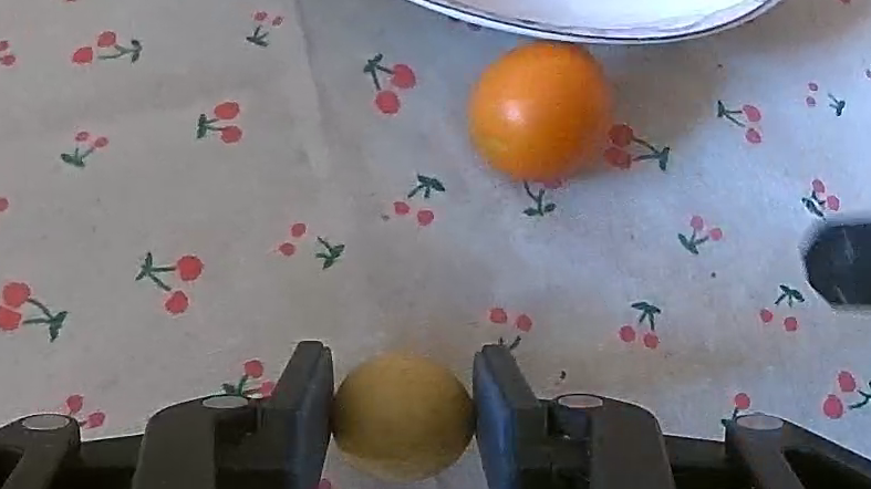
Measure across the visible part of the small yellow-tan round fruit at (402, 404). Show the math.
Real size ≈ 2.3 cm
Edges: (402, 353), (402, 480)
Size in the image = 480 − 353 = 127 px
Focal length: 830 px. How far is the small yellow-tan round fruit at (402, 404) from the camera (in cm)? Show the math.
Distance = focal length × real size / size in the image = 830 × 2.3 / 127 = 15.0 cm
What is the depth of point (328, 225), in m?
0.199
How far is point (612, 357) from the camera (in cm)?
18.9
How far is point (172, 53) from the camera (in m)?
0.218
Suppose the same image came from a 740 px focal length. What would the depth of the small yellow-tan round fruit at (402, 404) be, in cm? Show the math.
Distance = focal length × real size / size in the image = 740 × 2.3 / 127 = 13.4 cm
